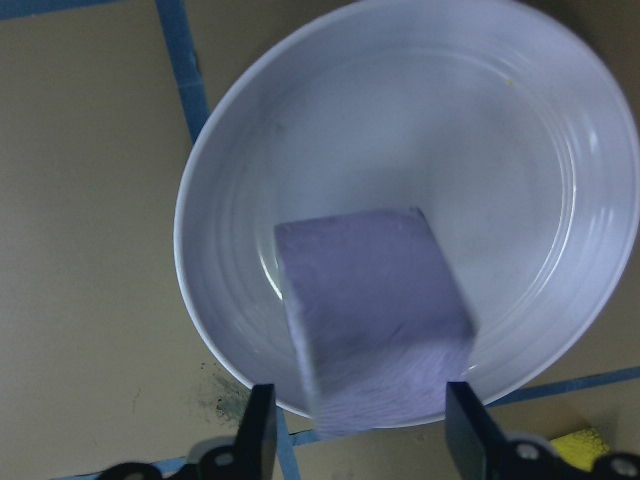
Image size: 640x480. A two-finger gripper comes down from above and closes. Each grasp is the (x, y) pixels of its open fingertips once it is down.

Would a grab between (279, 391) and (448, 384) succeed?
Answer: Yes

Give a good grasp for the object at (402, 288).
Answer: [[279, 353], [478, 289]]

